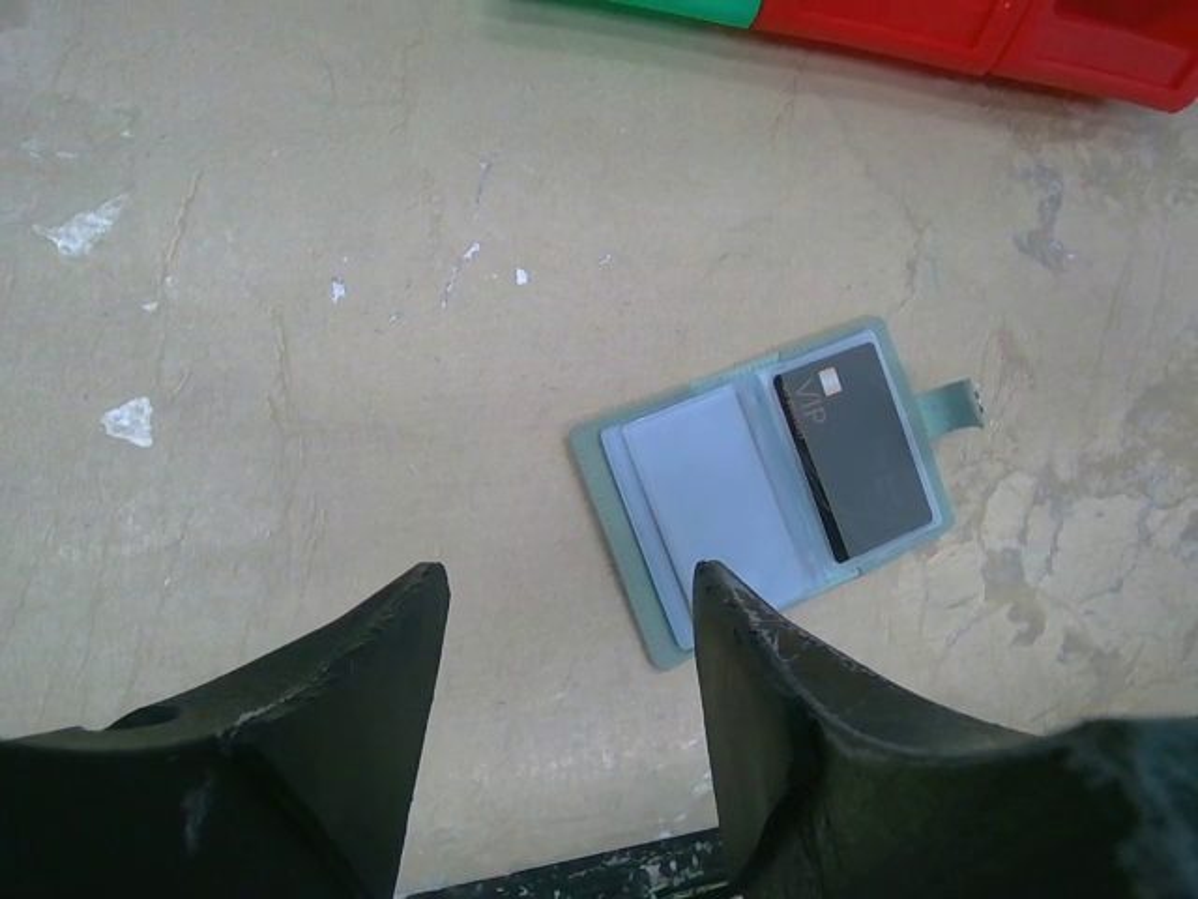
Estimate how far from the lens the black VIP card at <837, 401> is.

The estimated depth of the black VIP card at <837, 401> from the camera is 317 mm.

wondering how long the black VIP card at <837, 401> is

The estimate for the length of the black VIP card at <837, 401> is 84 mm.

